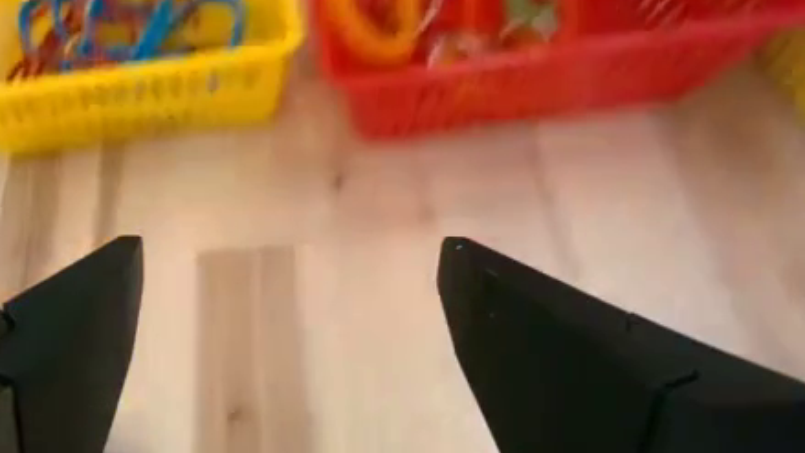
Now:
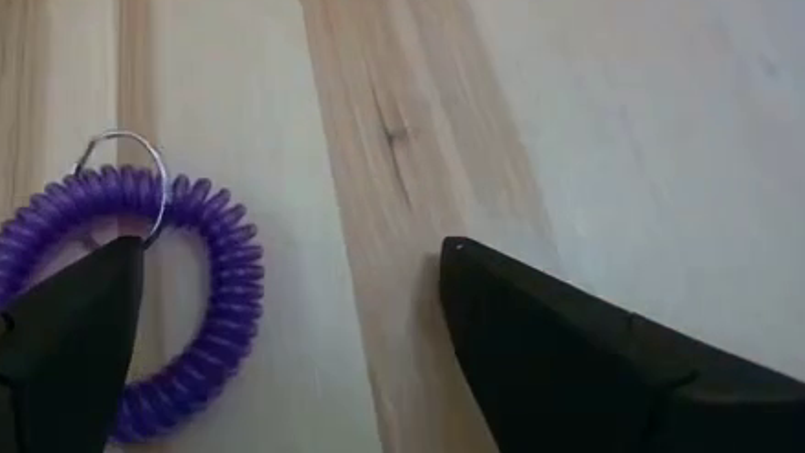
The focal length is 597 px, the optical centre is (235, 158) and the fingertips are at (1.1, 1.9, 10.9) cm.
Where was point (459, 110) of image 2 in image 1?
[277, 400]
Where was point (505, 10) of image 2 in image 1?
[323, 327]
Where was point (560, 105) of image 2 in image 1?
[341, 405]
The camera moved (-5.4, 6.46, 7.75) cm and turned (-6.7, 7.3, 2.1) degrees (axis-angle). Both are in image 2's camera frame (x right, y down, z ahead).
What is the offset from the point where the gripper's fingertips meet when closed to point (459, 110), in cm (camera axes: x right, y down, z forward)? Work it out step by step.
Match in image 1: (277, 400)
Lens distortion: small
Without the rotation = (277, 400) rotated by (6.7, -7.3, -2.1) degrees = (208, 321)
Parallax in x = 208 - 459 = -251 px
Pixels from centre = 208 - 235 = -27 px
Depth = (focal length * move right - pixels from centre * move ahead) / parallax = (597 * (-5.4) - (-27) * 7.75) / (-251) = (-3223.8 - (-209.25)) / (-251) = -3014.55 / (-251) = 12.0 cm
Right of the camera = (x - centre x) * depth / focal length = (459 - 235) * 12.0 / 597 = 4.5 cm
Down from the camera = (y - centre y) * depth / focal length = (110 - 158) * 12.0 / 597 = -1.0 cm
Offset = (right, down, depth) - fingertips = (4.5, -1.0, 12.0) - (1.1, 1.9, 10.9) = (3.4, -2.9, 1.1) cm
Is that point where the fingertips would close? no
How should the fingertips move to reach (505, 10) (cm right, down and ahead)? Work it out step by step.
Match in image 1: (323, 327)
Lens distortion: small
Without the rotation = (323, 327) rotated by (6.7, -7.3, -2.1) degrees = (250, 250)
Parallax in x = 250 - 505 = -255 px
Pixels from centre = 250 - 235 = 15 px
Depth = (focal length * move right - pixels from centre * move ahead) / parallax = (597 * (-5.4) - 15 * 7.75) / (-255) = (-3223.8 - 116.25) / (-255) = -3340.05 / (-255) = 13.1 cm
Right of the camera = (x - centre x) * depth / focal length = (505 - 235) * 13.1 / 597 = 5.9 cm
Down from the camera = (y - centre y) * depth / focal length = (10 - 158) * 13.1 / 597 = -3.2 cm
Offset = (right, down, depth) - fingertips = (5.9, -3.2, 13.1) - (1.1, 1.9, 10.9) = (4.8, -5.1, 2.2) cm
Is that point where the fingertips would close? no
